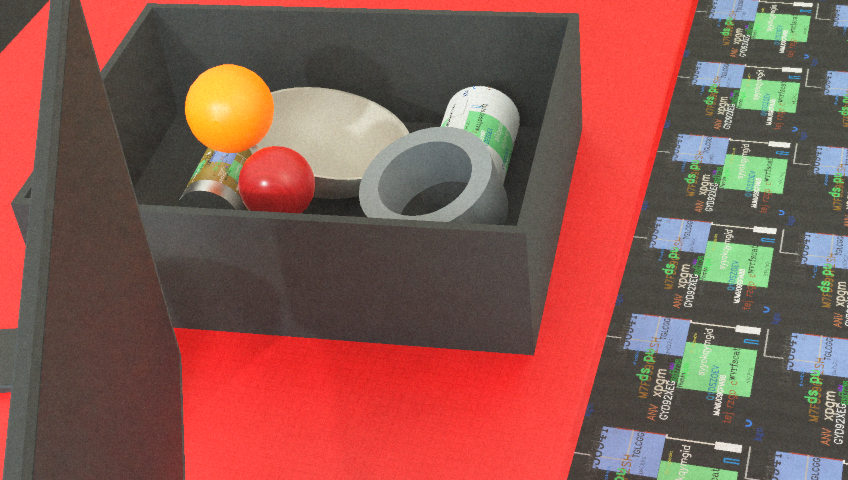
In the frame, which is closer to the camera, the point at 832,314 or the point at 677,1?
the point at 677,1

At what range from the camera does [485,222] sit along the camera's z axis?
1.08 m

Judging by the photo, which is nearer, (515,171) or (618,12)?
(515,171)

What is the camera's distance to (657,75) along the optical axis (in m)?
1.36

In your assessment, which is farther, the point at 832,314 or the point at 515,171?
the point at 832,314

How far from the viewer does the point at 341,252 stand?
105.4 centimetres

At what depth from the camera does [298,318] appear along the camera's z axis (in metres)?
1.11

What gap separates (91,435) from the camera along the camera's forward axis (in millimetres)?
628

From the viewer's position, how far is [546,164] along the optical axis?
42.74 inches

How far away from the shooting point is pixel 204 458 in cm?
103.2

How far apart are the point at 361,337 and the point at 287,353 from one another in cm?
5.9

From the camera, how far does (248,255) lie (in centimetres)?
107.6

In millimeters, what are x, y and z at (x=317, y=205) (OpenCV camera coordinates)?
(-93, -30, 1246)

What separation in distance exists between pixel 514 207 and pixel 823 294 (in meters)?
1.05

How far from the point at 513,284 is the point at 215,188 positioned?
293 mm

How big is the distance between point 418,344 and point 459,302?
5.9 cm

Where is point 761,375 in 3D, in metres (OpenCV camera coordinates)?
(0.477, 0.191, 2.010)

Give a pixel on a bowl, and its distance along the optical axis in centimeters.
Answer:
(331, 135), 129.2 centimeters
